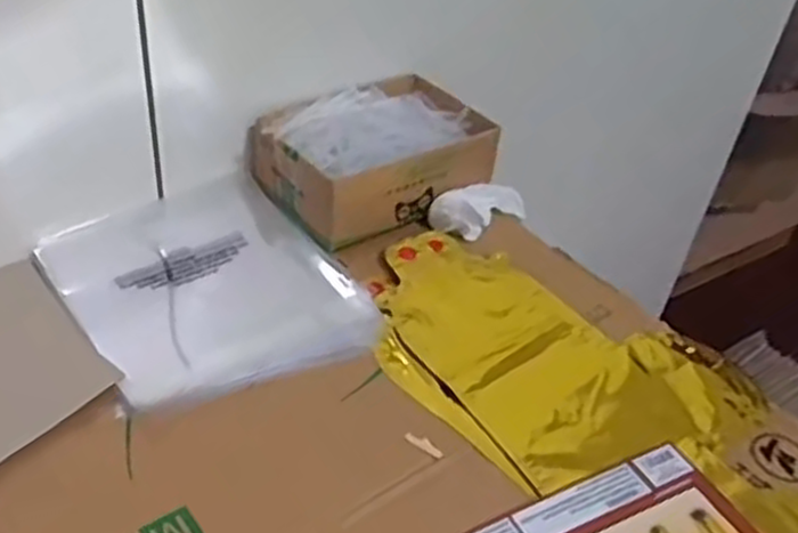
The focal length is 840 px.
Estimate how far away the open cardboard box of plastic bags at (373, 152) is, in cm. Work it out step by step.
Opposite edges: (264, 193), (491, 120)
Actual span: about 21.2 cm
Span in pixels = sqrt((491 - 264)^2 + (193 - 120)^2) = 238 px
Distance = focal length * actual span / span in pixels = 840 * 21.2 / 238 = 74.8 cm
